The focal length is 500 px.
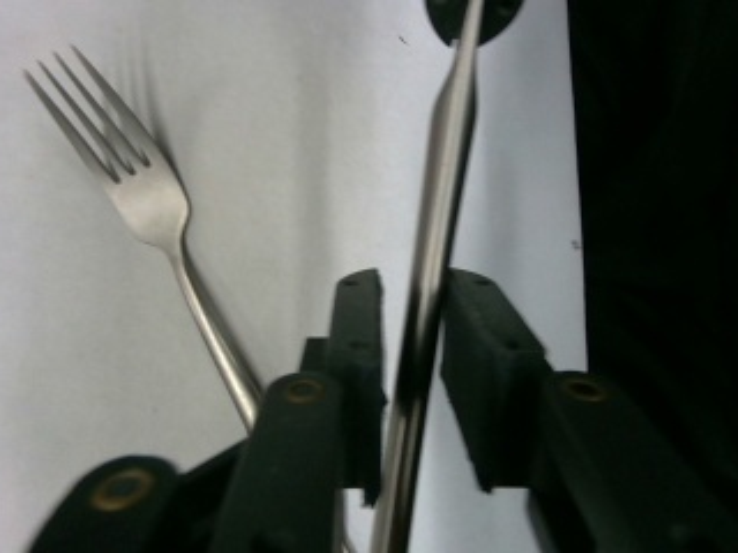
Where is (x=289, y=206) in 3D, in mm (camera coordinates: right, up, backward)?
(-27, 24, -169)

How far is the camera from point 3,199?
174 millimetres

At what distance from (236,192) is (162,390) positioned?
71 mm

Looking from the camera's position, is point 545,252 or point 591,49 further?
point 591,49

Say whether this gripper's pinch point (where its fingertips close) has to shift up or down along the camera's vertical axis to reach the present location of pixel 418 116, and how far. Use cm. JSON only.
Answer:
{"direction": "up", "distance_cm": 6.2}

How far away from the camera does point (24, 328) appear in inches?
6.74

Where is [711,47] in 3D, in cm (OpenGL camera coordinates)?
(14.2, 9.5, -20.5)

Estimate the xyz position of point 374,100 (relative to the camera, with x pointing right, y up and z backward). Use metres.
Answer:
(0.002, 0.060, -0.169)

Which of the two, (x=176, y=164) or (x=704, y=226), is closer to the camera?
(x=176, y=164)

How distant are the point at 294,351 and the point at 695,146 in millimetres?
182

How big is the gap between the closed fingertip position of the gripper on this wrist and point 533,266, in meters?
0.068

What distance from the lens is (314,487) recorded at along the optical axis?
0.177 feet

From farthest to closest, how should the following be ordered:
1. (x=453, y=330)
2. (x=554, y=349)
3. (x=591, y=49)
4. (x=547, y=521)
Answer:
(x=591, y=49)
(x=554, y=349)
(x=453, y=330)
(x=547, y=521)

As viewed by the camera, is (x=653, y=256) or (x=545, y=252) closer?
(x=545, y=252)

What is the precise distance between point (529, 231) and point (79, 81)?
16.3 cm

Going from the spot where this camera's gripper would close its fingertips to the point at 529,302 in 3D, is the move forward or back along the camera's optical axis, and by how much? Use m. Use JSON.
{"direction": "forward", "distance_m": 0.050}

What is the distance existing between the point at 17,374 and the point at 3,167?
0.237 feet

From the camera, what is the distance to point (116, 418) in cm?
16.8

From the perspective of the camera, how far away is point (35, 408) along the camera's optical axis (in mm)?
170

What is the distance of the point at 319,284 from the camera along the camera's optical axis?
16.7 centimetres

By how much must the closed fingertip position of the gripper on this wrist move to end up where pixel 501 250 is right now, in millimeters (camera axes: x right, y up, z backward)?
(34, 16, -51)

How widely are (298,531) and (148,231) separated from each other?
0.145 metres

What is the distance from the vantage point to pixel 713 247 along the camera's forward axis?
206mm

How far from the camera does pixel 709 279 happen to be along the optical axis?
20.6 cm

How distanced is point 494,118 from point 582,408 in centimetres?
12.4

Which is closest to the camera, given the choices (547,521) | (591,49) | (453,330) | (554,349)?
(547,521)

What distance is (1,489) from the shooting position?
0.169 m
